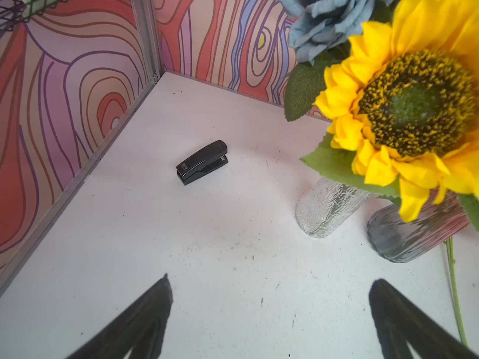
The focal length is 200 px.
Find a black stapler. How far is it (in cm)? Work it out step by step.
Location: (208, 159)
Endpoints: (177, 175), (226, 149)
Size in pixels = sqrt((226 - 177)^2 + (175 - 149)^2) = 55 px
Actual size: about 10.1 cm
Depth = focal length * actual size / size in pixels = 200 * 10.1 / 55 = 36.7 cm
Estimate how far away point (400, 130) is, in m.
0.099
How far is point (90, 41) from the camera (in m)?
0.357
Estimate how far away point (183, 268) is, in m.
0.312
